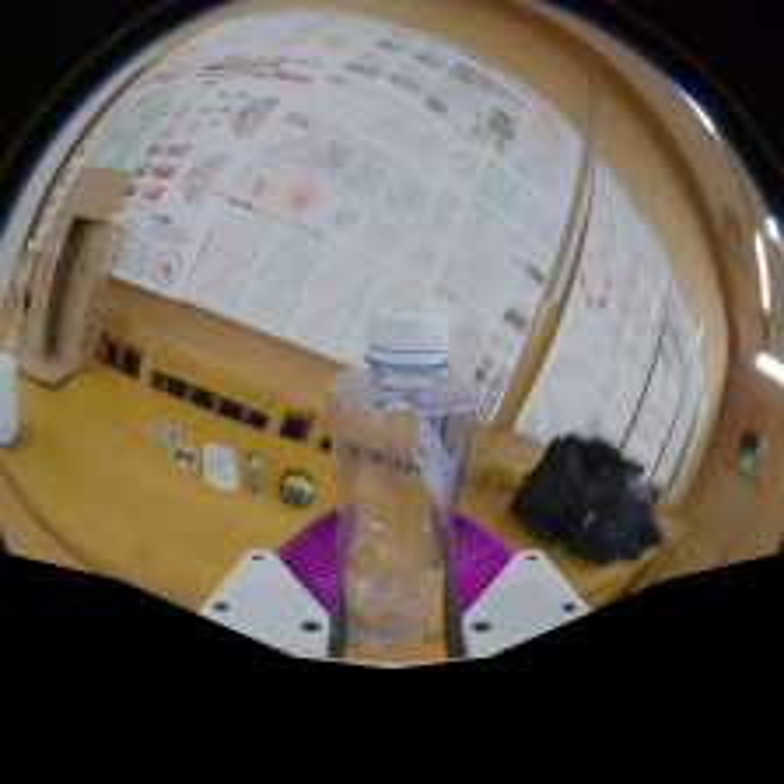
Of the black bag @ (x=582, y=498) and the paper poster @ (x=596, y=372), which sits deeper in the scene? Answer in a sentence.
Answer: My answer is the paper poster.
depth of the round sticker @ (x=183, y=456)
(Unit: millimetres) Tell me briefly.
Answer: About 385mm.
